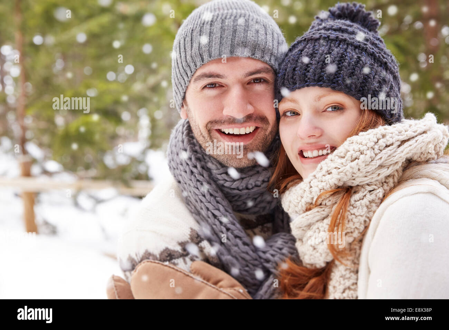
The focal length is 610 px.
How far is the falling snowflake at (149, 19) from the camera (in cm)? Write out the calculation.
Edges: (141, 19), (156, 19)
Actual size: about 4.1 cm
Size in the image = 156 - 141 = 15 px
Distance = focal length * actual size / size in the image = 610 * 4.1 / 15 = 166.7 cm
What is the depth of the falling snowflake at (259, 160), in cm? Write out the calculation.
Edges: (248, 153), (269, 164)
Actual size: about 3.4 cm
Size in the image = sqrt((269 - 248)^2 + (164 - 153)^2) = 24 px
Distance = focal length * actual size / size in the image = 610 * 3.4 / 24 = 86.4 cm
